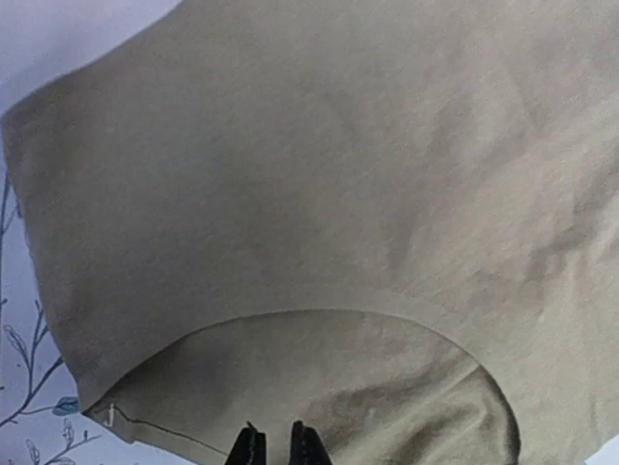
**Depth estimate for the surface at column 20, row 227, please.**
Estimated at 112 mm.

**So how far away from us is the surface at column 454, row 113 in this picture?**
Estimated at 110 mm.

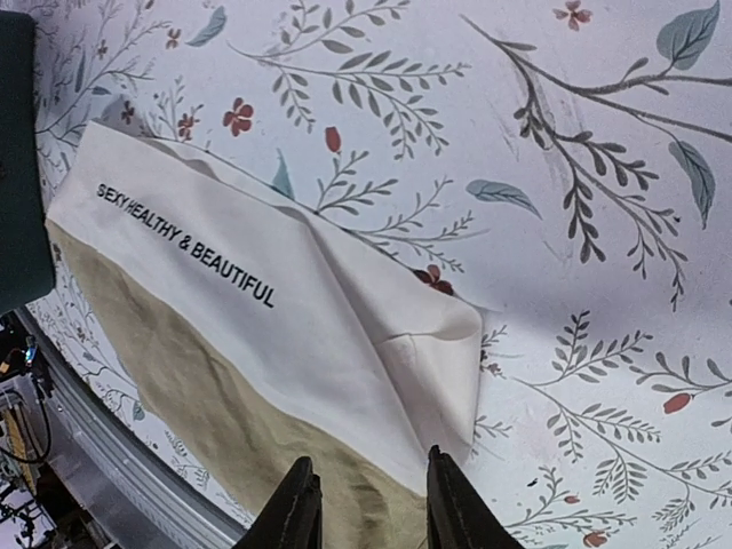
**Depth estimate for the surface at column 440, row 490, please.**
Estimated at 77 mm.

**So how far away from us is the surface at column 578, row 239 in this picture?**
Estimated at 109 mm.

